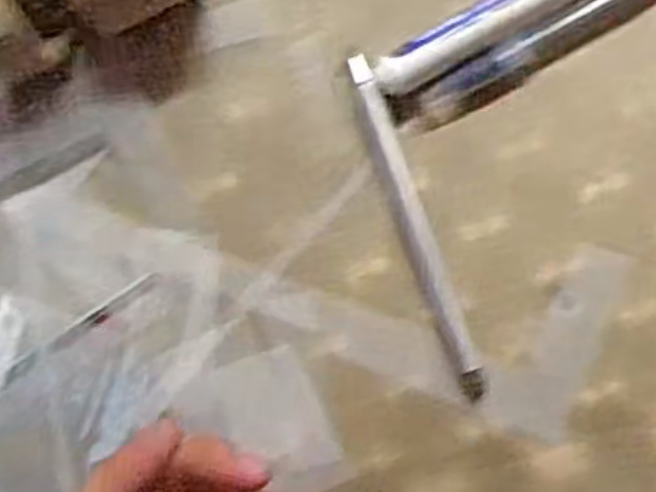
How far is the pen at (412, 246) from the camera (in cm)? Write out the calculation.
Opposite edges: (351, 56), (476, 402)
Actual size across the line of sight ≈ 13.3 cm
Size in pixels = √((476 − 351)² + (402 − 56)²) = 368 px
Focal length ≈ 900 px
Distance = focal length × actual size / size in pixels = 900 × 13.3 / 368 = 32.5 cm
